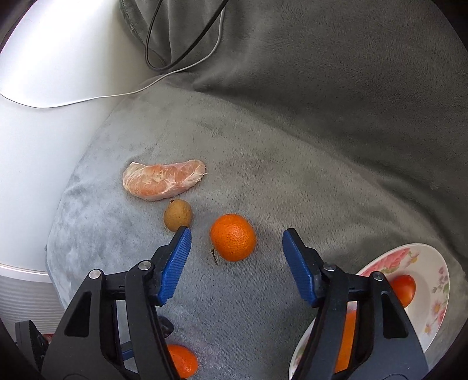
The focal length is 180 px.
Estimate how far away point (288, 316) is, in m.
0.12
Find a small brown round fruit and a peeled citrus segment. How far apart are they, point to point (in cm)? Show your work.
Small brown round fruit: pixel (177, 214), depth ≈ 14.6 cm
Peeled citrus segment: pixel (155, 182), depth ≈ 15.9 cm
Gap across the image ≈ 3.8 cm
Depth gap = 15.9 - 14.6 = 1.3 cm
Total distance = sqrt(gap across the image^2 + depth gap^2) = sqrt(3.8^2 + 1.3^2) = 4.0 cm
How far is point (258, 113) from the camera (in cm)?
19.4
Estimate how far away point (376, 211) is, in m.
0.12
